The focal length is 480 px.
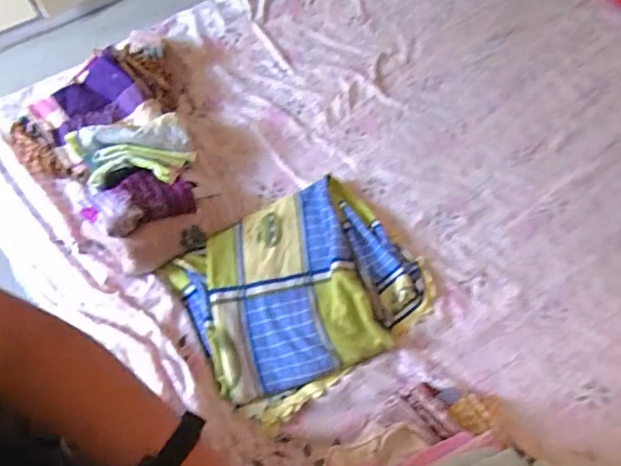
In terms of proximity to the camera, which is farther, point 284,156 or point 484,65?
point 484,65

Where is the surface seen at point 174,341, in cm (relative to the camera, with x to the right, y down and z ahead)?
(-25.0, 20.0, 88.6)

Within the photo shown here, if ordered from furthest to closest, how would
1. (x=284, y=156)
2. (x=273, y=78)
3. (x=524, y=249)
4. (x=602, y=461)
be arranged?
(x=273, y=78), (x=284, y=156), (x=524, y=249), (x=602, y=461)

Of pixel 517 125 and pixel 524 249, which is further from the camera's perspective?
pixel 517 125

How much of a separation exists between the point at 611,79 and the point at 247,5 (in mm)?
1027

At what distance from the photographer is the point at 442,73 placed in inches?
49.80

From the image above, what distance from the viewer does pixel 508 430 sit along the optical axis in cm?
83.6

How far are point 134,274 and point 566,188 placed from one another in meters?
0.962

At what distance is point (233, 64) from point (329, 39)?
0.280 metres

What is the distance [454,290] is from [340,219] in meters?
0.275

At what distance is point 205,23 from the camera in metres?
1.316

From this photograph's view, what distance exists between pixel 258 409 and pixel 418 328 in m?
0.339

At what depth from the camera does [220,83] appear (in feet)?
4.043

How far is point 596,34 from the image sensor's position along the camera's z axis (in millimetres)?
1312

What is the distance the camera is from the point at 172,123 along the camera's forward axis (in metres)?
1.017

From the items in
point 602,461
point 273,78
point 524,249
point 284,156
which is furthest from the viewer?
point 273,78

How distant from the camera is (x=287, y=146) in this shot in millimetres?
1155

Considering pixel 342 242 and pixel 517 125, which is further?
pixel 517 125

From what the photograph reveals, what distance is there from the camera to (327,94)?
1.212 metres

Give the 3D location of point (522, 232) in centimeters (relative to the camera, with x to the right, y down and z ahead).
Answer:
(46.8, -0.1, 103.1)

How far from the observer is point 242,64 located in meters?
1.273

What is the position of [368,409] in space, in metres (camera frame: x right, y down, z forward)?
(0.106, 0.320, 0.861)

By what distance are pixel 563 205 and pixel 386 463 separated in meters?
0.709
